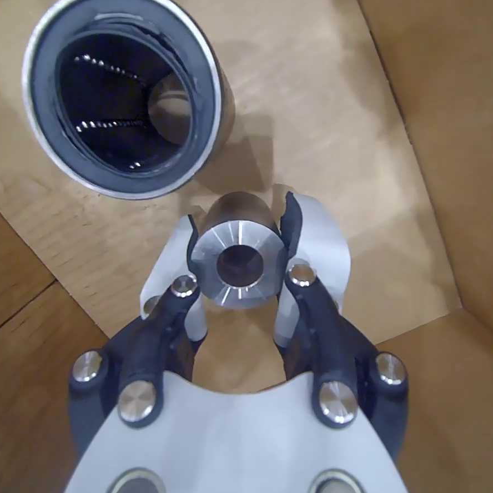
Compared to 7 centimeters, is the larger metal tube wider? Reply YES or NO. NO
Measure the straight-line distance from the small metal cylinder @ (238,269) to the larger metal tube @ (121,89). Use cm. roughly 7.8 centimeters
